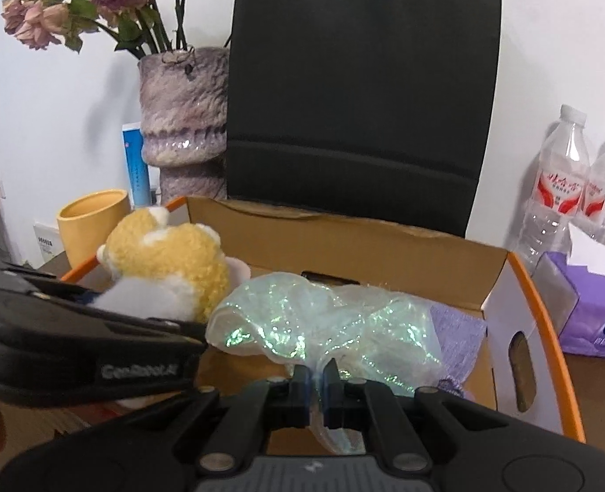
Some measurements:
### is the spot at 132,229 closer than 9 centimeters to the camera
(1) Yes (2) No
2

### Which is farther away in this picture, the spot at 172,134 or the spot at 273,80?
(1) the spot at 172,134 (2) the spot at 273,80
1

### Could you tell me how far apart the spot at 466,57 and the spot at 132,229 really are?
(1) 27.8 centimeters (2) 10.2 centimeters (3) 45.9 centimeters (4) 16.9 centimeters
1

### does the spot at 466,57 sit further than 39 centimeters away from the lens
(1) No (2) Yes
1

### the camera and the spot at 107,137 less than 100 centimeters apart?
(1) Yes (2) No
1

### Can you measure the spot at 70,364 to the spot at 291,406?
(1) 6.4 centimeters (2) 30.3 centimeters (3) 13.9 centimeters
1

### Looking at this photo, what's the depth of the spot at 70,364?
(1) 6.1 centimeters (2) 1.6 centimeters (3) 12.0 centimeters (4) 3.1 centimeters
1

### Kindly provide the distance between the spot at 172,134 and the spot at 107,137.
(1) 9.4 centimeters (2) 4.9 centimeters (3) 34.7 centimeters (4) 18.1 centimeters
3

